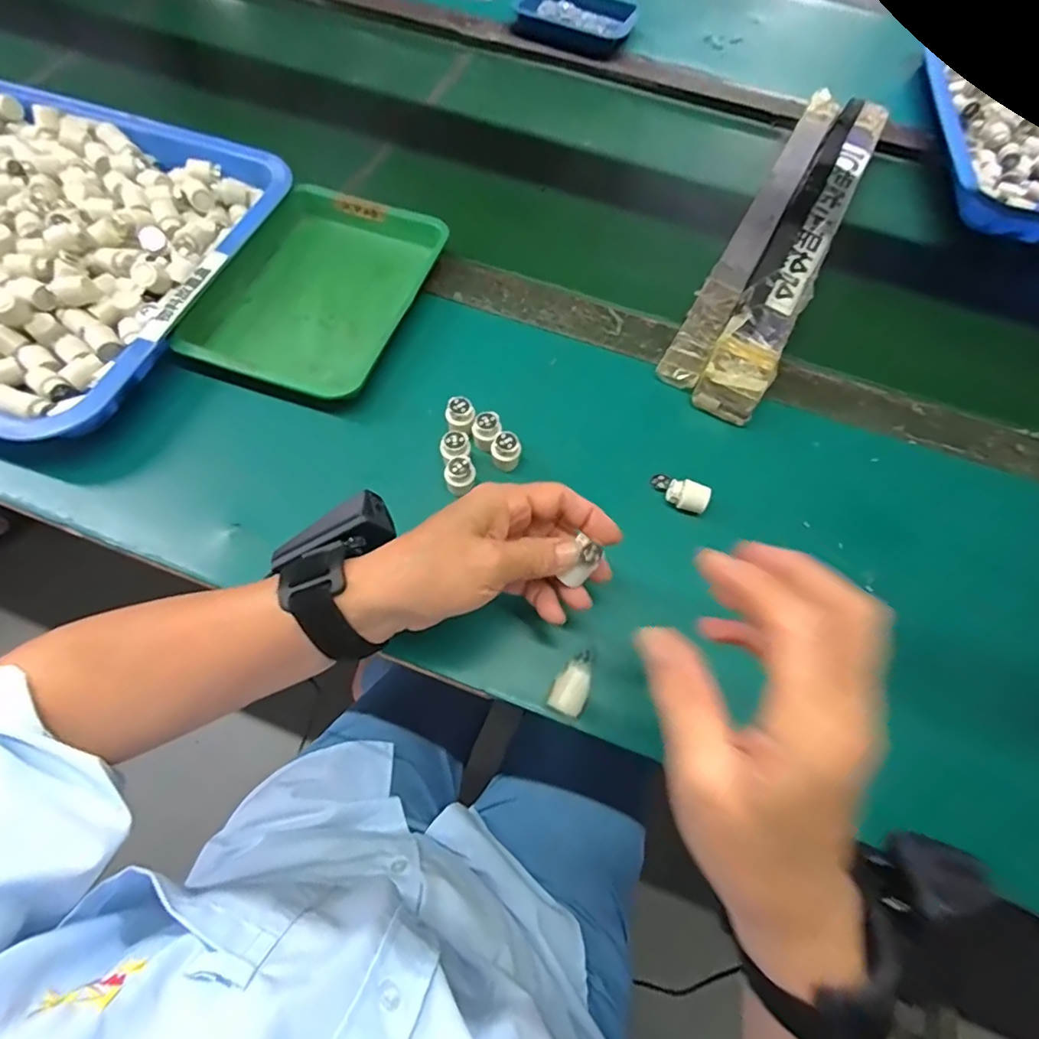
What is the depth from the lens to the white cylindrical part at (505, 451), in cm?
39.9
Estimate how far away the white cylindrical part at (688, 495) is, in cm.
39.7
